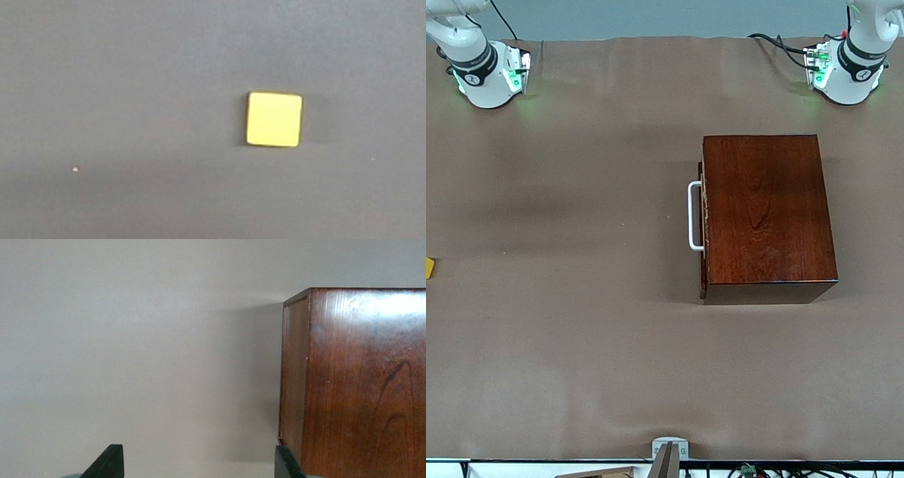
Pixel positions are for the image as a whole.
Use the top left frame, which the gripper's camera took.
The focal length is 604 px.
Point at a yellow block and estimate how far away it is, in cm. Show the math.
Position in the image: (273, 118)
Edge pixels: (244, 118), (300, 120)
Span in pixels = √((300 - 244)² + (120 - 118)²) = 56 px
True span ≈ 5.3 cm
Depth = focal length · true span / span in pixels = 604 · 5.3 / 56 = 57.2 cm
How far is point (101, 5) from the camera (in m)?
0.601
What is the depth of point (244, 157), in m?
0.630
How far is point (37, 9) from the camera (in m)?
0.602
